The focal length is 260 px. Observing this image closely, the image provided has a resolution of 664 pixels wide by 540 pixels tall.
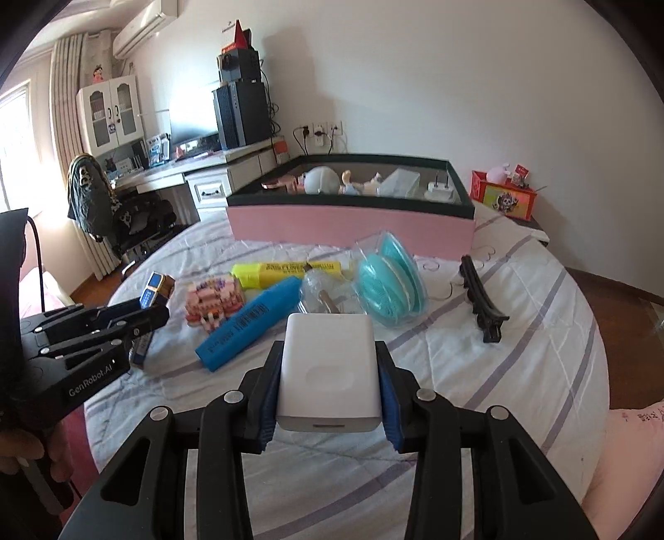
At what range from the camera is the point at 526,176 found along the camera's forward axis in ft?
3.218

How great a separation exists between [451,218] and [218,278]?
0.217 metres

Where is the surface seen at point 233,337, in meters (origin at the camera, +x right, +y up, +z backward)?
(-0.065, -0.037, -0.167)

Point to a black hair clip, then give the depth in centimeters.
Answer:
(482, 299), 16.4 centimeters

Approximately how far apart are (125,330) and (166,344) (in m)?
0.060

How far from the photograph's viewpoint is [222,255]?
28.1cm

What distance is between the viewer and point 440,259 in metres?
0.238

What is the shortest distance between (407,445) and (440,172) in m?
0.437

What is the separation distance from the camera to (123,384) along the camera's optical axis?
0.142 meters

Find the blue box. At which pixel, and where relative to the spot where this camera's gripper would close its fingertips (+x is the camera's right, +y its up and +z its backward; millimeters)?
(156, 287), offset (-131, 34, -34)

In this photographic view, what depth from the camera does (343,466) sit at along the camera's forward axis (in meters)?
0.104

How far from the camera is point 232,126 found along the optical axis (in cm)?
105.9

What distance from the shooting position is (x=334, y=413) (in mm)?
80

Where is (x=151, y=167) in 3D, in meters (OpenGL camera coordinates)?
(-1.537, 1.017, -1.668)

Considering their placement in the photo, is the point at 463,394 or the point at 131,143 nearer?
the point at 463,394

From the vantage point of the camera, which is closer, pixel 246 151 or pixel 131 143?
pixel 246 151

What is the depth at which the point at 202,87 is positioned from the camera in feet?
4.060

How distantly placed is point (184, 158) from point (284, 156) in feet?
2.389

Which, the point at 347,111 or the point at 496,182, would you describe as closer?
the point at 496,182

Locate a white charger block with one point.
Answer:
[330,370]
